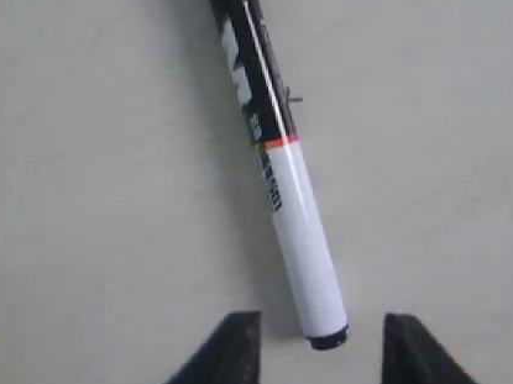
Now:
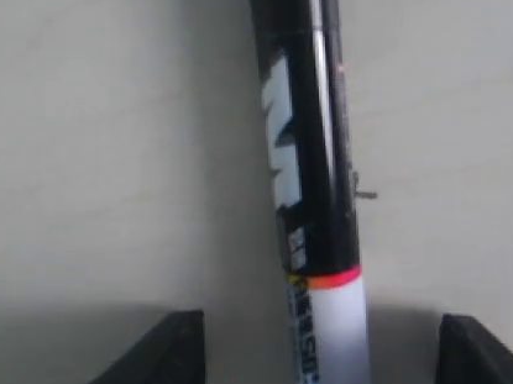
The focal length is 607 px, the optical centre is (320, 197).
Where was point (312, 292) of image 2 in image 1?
[268, 151]
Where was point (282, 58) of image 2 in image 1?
[228, 19]
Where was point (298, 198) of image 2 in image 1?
[250, 97]
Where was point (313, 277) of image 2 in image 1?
[267, 141]
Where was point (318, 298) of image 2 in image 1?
[272, 153]
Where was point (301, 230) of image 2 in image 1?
[255, 115]
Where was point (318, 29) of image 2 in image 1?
[244, 0]
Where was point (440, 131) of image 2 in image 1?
[332, 52]
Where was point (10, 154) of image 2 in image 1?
[85, 114]
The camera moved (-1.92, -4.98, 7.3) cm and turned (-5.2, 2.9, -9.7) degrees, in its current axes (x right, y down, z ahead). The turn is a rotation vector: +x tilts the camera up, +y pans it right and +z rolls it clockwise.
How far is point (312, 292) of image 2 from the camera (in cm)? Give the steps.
Match in image 1: (268, 151)
Lens distortion: small
Without the rotation = (268, 151) rotated by (5.2, -2.9, 9.7) degrees = (250, 84)
Disparity in y = 84 - 292 = -208 px
Pixels from centre = 84 - 197 = -113 px
Depth = (focal length * move down - pixels from centre * move ahead) / disparity = (607 * (-4.98) - (-113) * 7.3) / (-208) = (-3022.86 - (-824.9)) / (-208) = -2197.96 / (-208) = 10.6 cm
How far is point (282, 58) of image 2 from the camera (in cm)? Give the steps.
Match in image 1: (228, 19)
Lens distortion: small
Without the rotation = (228, 19) rotated by (5.2, -2.9, 9.7) degrees = (230, -60)
Disparity in y = -60 - 58 = -118 px
Pixels from centre = -60 - 197 = -257 px
Depth = (focal length * move down - pixels from centre * move ahead) / disparity = (607 * (-4.98) - (-257) * 7.3) / (-118) = (-3022.86 - (-1876.1)) / (-118) = -1146.76 / (-118) = 9.7 cm
